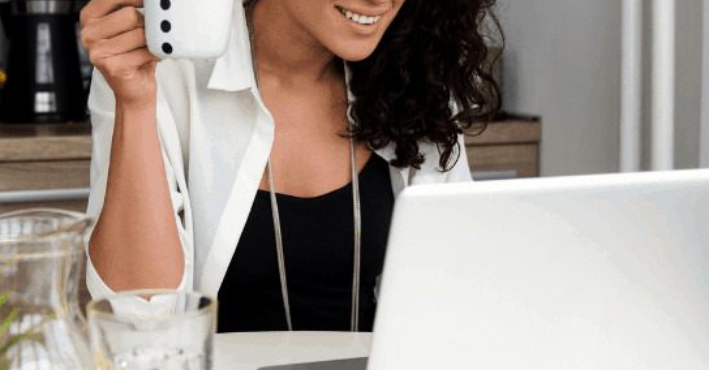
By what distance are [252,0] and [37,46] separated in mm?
876

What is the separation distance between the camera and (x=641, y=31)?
1886 mm

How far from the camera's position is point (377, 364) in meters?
0.68

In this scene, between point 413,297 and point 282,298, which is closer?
point 413,297

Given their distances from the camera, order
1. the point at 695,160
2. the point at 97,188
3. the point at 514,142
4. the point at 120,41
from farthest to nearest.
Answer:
the point at 514,142 → the point at 695,160 → the point at 97,188 → the point at 120,41

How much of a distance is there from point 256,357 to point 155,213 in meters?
0.20

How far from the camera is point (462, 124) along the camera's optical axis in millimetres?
1522

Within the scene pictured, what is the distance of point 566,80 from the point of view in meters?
2.20

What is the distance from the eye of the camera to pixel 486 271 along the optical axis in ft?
2.24

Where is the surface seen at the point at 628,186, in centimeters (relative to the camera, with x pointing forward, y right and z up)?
(69, 18, 0)

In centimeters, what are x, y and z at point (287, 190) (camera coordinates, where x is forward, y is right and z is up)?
(141, -9, -1)

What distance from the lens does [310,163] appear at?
1.44 m

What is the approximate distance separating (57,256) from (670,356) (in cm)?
46

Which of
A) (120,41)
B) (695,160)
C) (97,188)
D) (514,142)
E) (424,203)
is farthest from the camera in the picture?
(514,142)

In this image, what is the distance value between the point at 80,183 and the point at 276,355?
1071 millimetres

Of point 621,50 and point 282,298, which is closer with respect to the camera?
point 282,298

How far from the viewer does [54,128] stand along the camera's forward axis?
6.95 ft

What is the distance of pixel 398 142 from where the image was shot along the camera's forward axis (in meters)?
1.45

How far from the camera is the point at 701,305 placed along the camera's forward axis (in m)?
0.78

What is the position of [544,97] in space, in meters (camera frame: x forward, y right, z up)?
(2.30, 0.41, 0.19)

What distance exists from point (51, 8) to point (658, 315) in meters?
1.70

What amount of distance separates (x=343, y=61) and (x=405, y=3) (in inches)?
4.9
